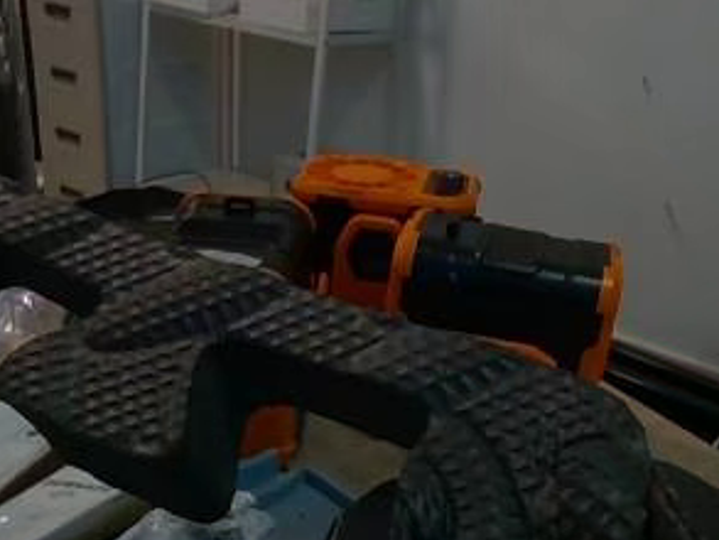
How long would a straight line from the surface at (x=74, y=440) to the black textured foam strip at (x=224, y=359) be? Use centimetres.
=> 1.9 centimeters
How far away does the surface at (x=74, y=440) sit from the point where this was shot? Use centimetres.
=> 11.3 centimeters
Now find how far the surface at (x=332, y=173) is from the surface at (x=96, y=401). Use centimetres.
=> 33.5 centimeters
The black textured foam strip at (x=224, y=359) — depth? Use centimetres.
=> 11.8 centimeters
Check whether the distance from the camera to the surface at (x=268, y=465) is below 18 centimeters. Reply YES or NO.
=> NO
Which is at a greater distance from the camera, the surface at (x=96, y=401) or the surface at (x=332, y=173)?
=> the surface at (x=332, y=173)
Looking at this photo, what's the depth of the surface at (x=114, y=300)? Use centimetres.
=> 12.6 centimeters
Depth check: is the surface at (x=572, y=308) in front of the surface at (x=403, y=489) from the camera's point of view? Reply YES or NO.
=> NO
